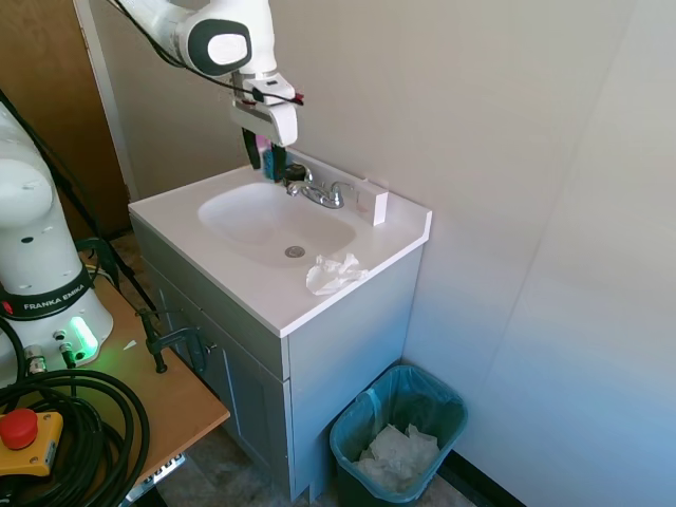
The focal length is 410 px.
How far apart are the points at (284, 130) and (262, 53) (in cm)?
13.7
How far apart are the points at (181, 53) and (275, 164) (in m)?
0.258
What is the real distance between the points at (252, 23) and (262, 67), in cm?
7.1
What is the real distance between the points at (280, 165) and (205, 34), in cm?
28.2
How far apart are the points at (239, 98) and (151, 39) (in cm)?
18.1
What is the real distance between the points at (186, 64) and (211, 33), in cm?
8.8
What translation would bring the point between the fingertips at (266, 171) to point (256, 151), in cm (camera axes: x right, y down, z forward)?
-2.5, -4.6, 0.6
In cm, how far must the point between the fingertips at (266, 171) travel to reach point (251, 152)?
5.3
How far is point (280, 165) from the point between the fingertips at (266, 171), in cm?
6.1
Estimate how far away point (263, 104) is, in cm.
76.2
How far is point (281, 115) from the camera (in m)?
0.761
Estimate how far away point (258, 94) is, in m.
0.752
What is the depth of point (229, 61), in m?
0.687
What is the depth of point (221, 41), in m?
0.664
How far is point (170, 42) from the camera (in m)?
0.693
